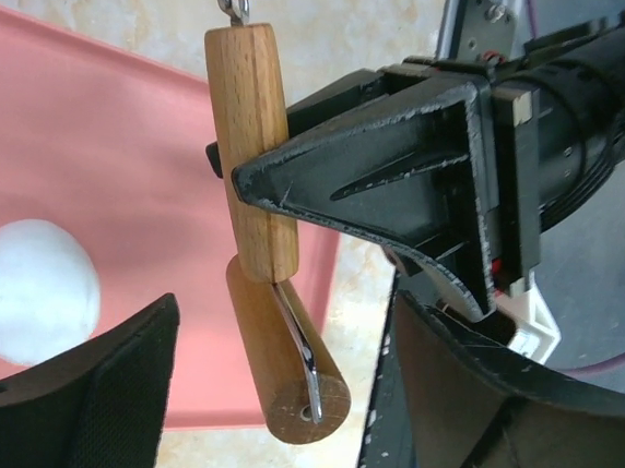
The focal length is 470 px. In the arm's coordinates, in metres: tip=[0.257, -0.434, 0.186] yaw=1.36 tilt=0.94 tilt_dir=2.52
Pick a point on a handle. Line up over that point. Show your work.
Handle: at (275, 363)
Going straight down, the gripper lands at: (243, 288)
Gap right in the image ≈ 0.000 m
Gap up in the image ≈ -0.022 m
Image right, in the arm's axes = (cos(yaw), sin(yaw)) = (cos(1.36), sin(1.36)) = (0.209, 0.978)
Image up, in the arm's axes = (-sin(yaw), cos(yaw)) = (-0.978, 0.209)
Move = gap right · image right + gap up · image up = 0.000 · (0.209, 0.978) + (-0.022) · (-0.978, 0.209) = (0.022, -0.005) m
New position = tip + move = (0.257, -0.434) + (0.022, -0.005) = (0.279, -0.439) m
Distance to move = √(0.022² + (-0.005)²) = 0.023 m
Lined up already (within 0.02 m)? 0.023 ≥ 0.02, so no
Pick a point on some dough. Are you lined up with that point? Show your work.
Dough: at (27, 285)
Going straight down, the gripper lands at: (243, 288)
Gap right in the image ≈ -0.074 m
Gap up in the image ≈ -0.006 m
Image right, in the arm's axes = (cos(yaw), sin(yaw)) = (cos(1.36), sin(1.36)) = (0.209, 0.978)
Image up, in the arm's axes = (-sin(yaw), cos(yaw)) = (-0.978, 0.209)
Move = gap right · image right + gap up · image up = -0.074 · (0.209, 0.978) + (-0.006) · (-0.978, 0.209) = (-0.010, -0.074) m
New position = tip + move = (0.257, -0.434) + (-0.010, -0.074) = (0.247, -0.508) m
Distance to move = √((-0.010)² + (-0.074)²) = 0.075 m
Lined up (within 0.02 m)? 0.075 ≥ 0.02, so no
